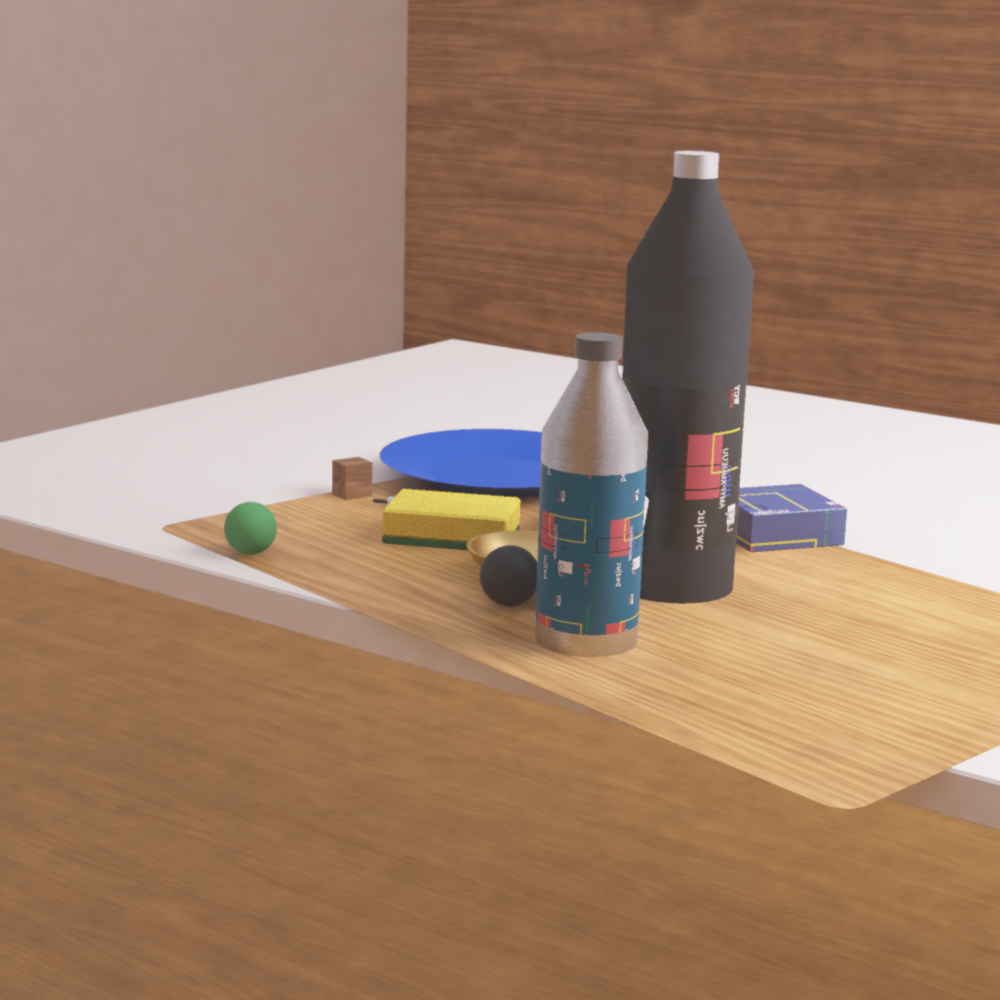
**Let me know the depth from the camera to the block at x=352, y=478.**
5.0 feet

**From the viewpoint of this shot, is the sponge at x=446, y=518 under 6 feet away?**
yes

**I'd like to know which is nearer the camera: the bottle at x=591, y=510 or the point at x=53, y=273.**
the bottle at x=591, y=510

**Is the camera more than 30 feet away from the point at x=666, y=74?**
no

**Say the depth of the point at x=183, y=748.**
8.6 feet

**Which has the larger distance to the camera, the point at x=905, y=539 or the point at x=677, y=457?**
the point at x=905, y=539

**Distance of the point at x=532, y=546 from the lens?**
4.5 feet

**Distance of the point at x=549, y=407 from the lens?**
6.2 feet

